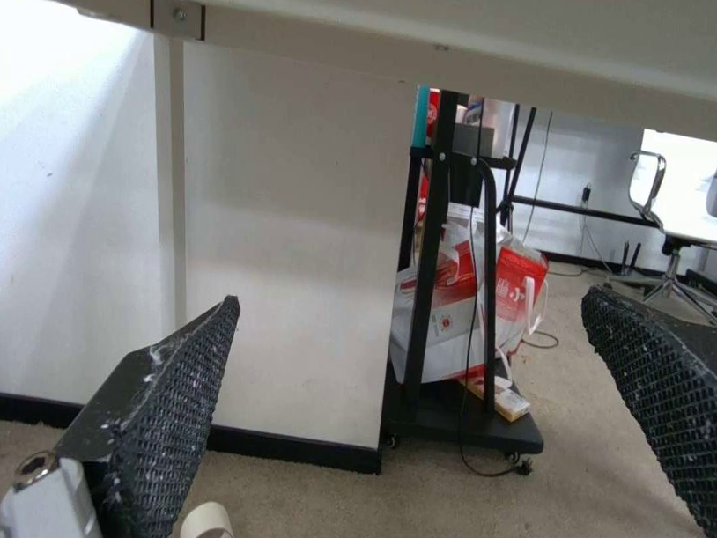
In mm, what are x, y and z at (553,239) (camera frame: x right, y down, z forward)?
(1304, -144, 2795)

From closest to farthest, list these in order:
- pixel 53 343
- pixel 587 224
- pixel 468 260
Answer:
pixel 53 343, pixel 468 260, pixel 587 224

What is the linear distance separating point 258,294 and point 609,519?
882 mm

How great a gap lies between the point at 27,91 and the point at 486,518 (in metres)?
1.106

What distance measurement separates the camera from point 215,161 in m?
0.835

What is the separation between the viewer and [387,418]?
3.283ft

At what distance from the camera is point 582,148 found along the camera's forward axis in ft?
8.792

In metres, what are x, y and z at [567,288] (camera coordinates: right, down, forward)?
(1.168, 0.083, 2.329)

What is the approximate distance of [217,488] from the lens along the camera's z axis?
0.882m

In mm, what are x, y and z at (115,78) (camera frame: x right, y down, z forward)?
(-449, -265, 804)

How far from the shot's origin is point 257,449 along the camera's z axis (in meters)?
0.958

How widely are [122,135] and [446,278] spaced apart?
0.766 m

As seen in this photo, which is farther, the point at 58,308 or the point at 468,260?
the point at 468,260

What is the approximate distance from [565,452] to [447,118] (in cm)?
74.6

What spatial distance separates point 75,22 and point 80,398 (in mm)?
591

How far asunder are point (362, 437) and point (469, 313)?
34.6 cm

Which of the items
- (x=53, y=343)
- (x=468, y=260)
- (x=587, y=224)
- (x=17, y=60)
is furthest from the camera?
(x=587, y=224)

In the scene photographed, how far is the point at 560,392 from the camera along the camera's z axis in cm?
138.4

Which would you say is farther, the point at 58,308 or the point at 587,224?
the point at 587,224

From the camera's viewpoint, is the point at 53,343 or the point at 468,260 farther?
the point at 468,260

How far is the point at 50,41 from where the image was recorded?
0.779 metres

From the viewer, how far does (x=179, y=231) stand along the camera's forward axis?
0.818 meters

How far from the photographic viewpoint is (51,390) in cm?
96.7
